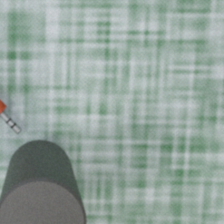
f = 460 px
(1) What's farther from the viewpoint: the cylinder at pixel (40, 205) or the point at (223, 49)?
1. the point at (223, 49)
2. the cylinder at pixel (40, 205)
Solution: 1
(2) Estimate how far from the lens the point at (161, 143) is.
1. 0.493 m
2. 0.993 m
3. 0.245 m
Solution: 3
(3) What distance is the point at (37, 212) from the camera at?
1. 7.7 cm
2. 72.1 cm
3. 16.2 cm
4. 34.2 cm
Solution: 3
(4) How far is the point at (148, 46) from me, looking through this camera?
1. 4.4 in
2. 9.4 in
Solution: 2
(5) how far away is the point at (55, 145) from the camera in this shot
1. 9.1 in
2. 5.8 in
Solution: 1
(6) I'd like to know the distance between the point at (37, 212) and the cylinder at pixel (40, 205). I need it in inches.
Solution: 0.1 in
